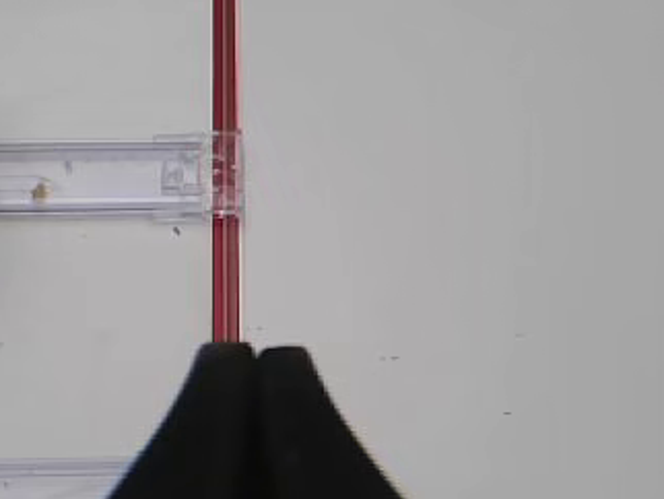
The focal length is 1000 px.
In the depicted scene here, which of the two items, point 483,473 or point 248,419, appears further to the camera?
point 483,473

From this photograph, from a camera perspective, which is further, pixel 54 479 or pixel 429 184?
pixel 429 184

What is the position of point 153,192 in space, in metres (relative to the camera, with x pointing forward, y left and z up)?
(0.349, 0.063, 0.020)

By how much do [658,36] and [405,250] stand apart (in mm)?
149

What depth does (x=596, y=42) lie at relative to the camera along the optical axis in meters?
0.40

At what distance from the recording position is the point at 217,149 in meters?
0.36

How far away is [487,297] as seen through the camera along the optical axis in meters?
0.34

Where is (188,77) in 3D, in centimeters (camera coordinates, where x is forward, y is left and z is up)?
(37.5, 5.4, 6.5)

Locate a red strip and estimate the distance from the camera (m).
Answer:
(225,54), 0.383 m

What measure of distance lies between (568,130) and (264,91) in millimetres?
113

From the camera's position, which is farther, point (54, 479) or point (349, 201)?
point (349, 201)

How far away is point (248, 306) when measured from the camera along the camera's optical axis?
330mm

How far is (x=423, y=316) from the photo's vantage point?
33.4 centimetres

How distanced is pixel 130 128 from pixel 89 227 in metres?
0.04

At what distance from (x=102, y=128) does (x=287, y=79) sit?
73mm

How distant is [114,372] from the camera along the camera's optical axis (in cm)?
31.7

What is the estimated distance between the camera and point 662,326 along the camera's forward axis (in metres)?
0.34

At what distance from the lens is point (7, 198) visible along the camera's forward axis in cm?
34.3
